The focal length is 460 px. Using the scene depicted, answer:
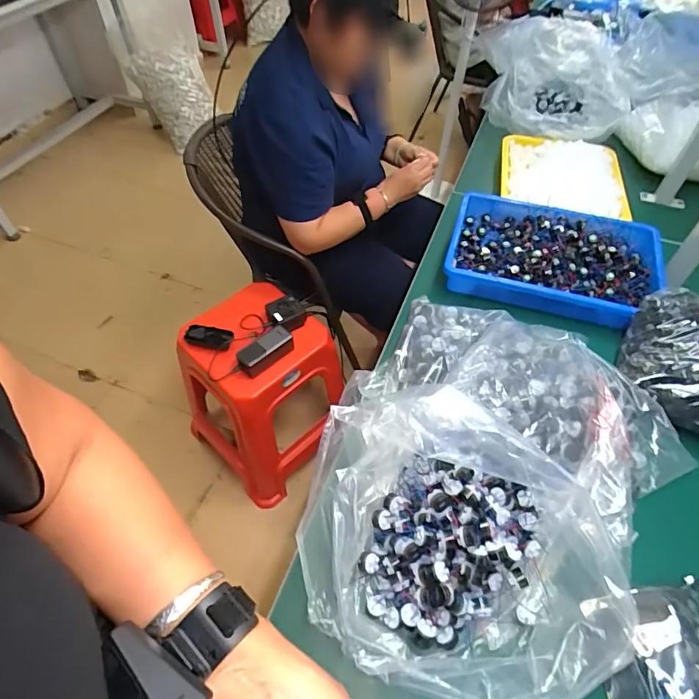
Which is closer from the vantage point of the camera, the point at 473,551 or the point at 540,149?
the point at 473,551

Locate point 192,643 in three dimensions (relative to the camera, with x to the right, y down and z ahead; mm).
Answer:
(-97, 181, 285)

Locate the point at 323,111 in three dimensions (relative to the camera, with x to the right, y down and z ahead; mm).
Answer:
(-60, -544, 1056)

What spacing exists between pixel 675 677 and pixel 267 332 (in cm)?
90.8

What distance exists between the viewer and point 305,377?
3.740 feet

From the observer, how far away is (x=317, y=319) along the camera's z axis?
3.931 feet

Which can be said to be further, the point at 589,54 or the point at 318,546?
the point at 589,54

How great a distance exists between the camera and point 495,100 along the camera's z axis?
1321 millimetres

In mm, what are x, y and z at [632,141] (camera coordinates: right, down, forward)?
(706, -519, 1154)

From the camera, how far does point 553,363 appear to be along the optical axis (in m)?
0.665

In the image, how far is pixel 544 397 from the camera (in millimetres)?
619

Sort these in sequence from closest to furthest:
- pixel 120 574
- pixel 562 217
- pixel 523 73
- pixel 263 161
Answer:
pixel 120 574 → pixel 562 217 → pixel 263 161 → pixel 523 73

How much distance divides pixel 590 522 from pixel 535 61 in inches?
52.28

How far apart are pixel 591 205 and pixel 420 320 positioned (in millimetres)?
570

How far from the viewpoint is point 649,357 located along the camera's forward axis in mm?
695

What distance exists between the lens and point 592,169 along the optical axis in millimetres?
1090

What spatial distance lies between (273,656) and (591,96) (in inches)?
57.11

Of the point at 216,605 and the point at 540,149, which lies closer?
the point at 216,605

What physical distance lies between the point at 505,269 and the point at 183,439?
1.101m

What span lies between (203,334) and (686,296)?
98.1 cm

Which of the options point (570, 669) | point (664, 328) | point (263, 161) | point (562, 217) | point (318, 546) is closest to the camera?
point (570, 669)

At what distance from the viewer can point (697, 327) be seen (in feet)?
2.236

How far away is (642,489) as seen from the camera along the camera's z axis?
61.4cm
